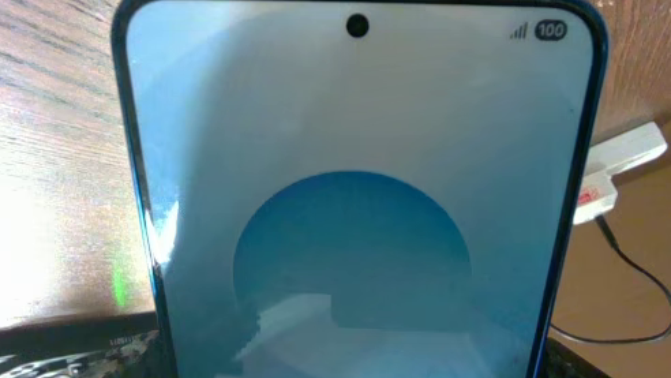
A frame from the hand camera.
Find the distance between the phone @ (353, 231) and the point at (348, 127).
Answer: around 1.9 centimetres
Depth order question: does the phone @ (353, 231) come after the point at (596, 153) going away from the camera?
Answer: no
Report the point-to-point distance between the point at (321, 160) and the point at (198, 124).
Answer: around 2.0 centimetres
